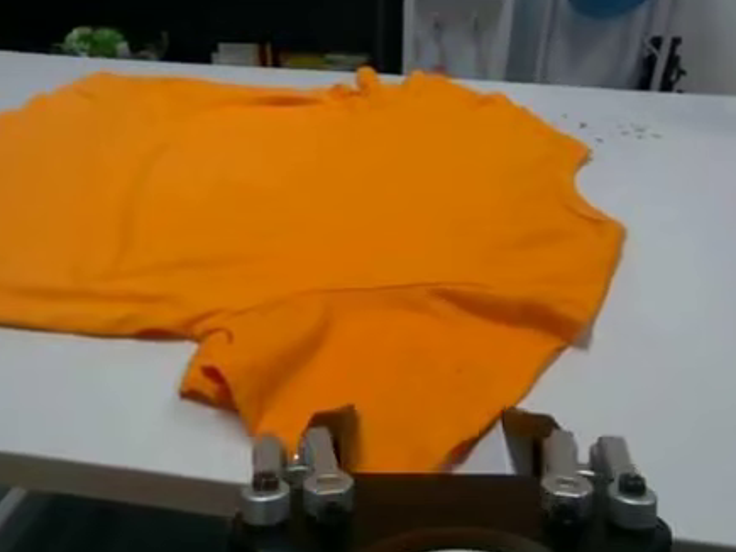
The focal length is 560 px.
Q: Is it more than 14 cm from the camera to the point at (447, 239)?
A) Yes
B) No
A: A
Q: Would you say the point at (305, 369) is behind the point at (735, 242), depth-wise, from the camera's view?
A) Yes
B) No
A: B
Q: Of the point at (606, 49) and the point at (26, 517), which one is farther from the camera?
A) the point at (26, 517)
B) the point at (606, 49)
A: B
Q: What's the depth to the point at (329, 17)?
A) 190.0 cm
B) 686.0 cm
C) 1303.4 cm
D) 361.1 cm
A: A
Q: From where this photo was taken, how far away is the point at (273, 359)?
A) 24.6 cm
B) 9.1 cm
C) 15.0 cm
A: A
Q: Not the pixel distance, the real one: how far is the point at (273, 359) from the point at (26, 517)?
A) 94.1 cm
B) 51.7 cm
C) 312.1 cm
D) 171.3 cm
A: A
